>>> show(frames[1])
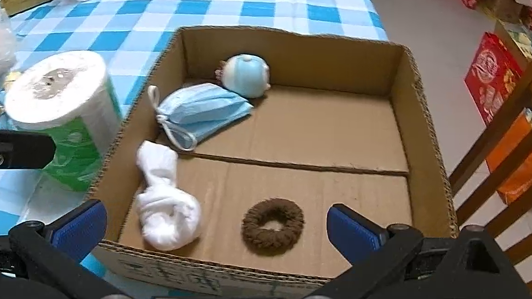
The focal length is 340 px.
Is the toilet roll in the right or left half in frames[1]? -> left
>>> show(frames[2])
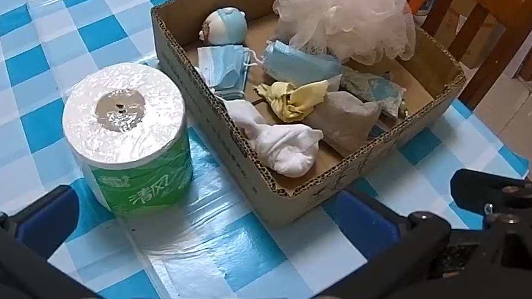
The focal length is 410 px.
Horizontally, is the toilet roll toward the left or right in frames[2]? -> left
